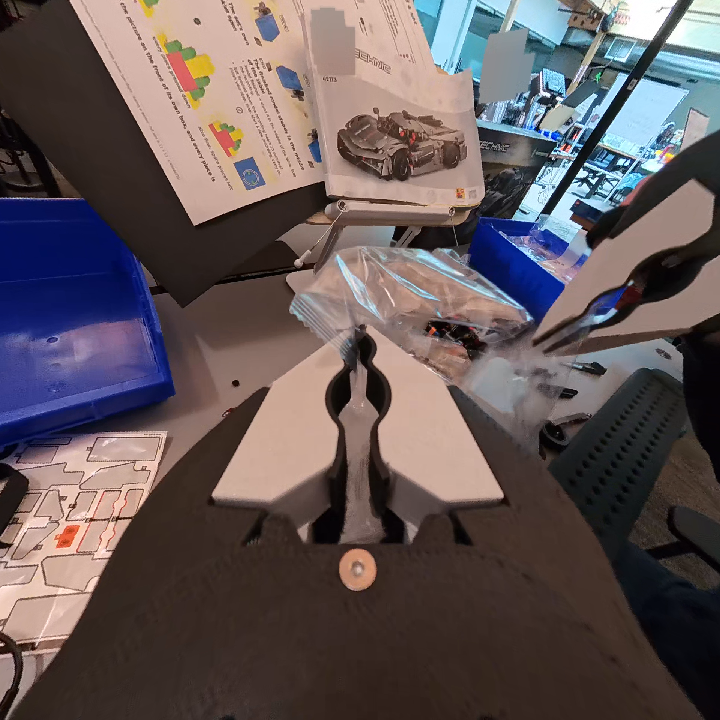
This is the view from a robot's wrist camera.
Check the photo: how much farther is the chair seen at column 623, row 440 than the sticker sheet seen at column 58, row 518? 18.2cm.
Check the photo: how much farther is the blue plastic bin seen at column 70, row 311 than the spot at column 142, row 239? 6.1cm.
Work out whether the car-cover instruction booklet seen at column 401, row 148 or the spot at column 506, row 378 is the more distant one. The car-cover instruction booklet seen at column 401, row 148.
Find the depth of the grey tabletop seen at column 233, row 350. 41.0cm.
